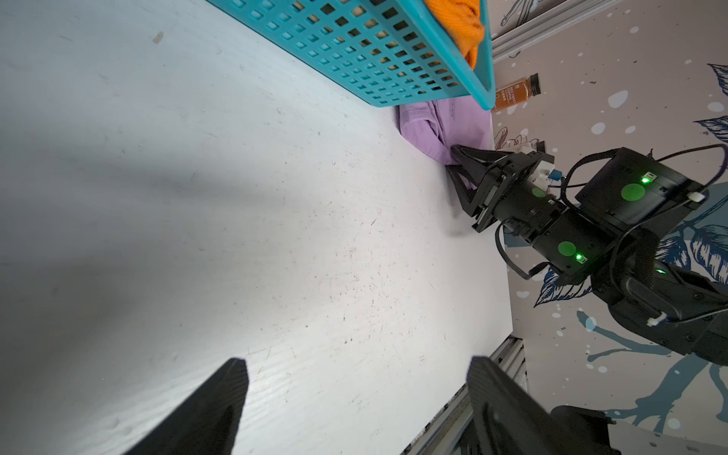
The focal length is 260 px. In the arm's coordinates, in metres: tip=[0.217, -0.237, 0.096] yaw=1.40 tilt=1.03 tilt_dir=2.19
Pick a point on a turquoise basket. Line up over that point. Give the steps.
Turquoise basket: at (380, 46)
Where the gripper would land: (251, 334)
Offset right in the image ≈ 0.037 m
Offset up in the image ≈ 0.166 m
Image right, in the arm's axes = (cos(yaw), sin(yaw)) = (cos(1.40), sin(1.40)) = (0.170, 0.985)
Image up, in the arm's axes = (-sin(yaw), cos(yaw)) = (-0.985, 0.170)
Move = offset right × image right + offset up × image up = 0.037 × (0.170, 0.985) + 0.166 × (-0.985, 0.170) = (-0.157, 0.065) m
New position = tip + move = (0.217, -0.237) + (-0.157, 0.065) = (0.060, -0.172) m
Length of the move = √((-0.157)² + 0.065²) = 0.170 m
Already lined up (within 0.02 m)? 0.170 ≥ 0.02, so no
